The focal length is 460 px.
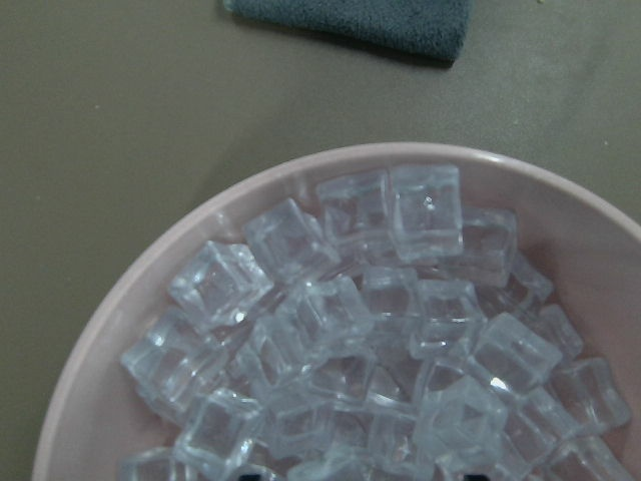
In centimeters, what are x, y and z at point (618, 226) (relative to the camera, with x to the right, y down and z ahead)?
(9.9, -0.4, 15.4)

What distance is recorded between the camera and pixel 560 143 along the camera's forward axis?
9.26 inches

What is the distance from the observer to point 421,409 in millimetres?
173

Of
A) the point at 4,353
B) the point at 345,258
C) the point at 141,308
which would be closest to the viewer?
the point at 141,308

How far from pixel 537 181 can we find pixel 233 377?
0.407 ft

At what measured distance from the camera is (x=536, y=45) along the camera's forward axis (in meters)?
0.241

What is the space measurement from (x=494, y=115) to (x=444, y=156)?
0.111 m

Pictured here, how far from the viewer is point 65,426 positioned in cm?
13.1

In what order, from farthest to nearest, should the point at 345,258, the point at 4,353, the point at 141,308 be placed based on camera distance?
1. the point at 4,353
2. the point at 345,258
3. the point at 141,308

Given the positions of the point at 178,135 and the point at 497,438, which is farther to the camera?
the point at 178,135

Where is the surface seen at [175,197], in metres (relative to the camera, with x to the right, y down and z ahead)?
(-0.072, -0.020, 0.229)

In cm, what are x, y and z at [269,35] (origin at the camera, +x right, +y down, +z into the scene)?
(-2.7, -10.5, 23.9)

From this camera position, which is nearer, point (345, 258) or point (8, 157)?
point (345, 258)

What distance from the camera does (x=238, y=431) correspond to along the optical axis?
0.533 feet

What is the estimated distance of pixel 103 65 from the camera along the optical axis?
0.236 m

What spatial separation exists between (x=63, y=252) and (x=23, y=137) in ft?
0.203

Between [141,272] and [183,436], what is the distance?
0.209 feet

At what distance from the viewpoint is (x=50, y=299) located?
0.732 ft

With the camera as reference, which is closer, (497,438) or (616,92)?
(497,438)

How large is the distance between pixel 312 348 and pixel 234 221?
0.054 m

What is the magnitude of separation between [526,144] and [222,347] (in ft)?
0.584

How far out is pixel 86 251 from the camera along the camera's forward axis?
8.89 inches

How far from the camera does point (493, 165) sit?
147 mm
